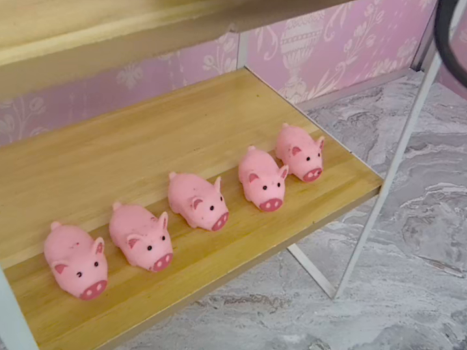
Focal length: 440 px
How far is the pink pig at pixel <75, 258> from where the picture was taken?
10.3 in
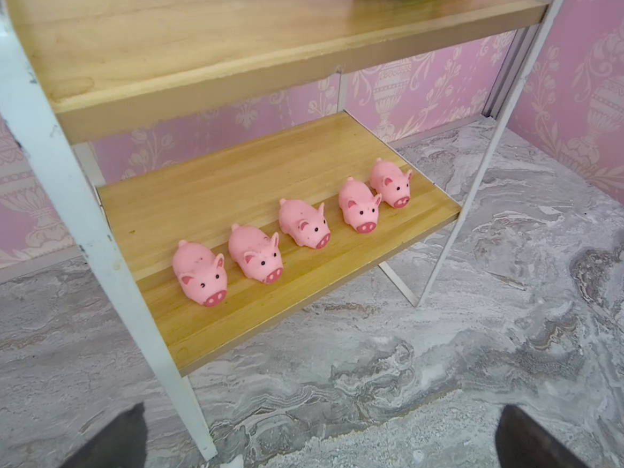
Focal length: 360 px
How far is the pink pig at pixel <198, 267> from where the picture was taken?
10.0 in
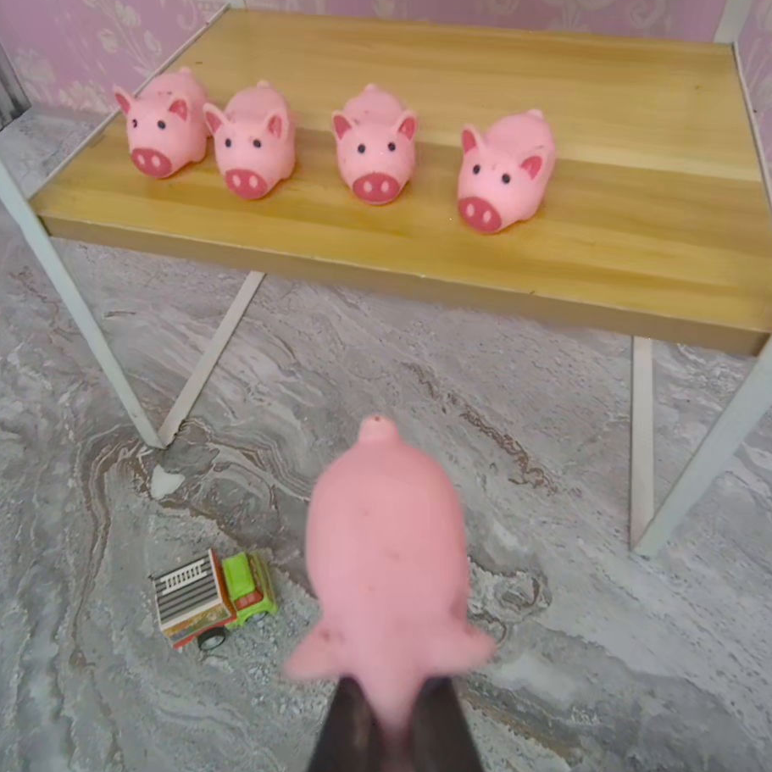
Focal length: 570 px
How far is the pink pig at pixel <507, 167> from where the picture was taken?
7.7 in
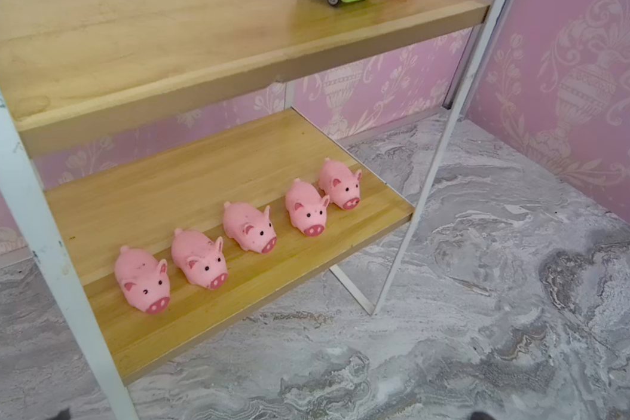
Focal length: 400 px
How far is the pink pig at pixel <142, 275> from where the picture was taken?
10.8 in
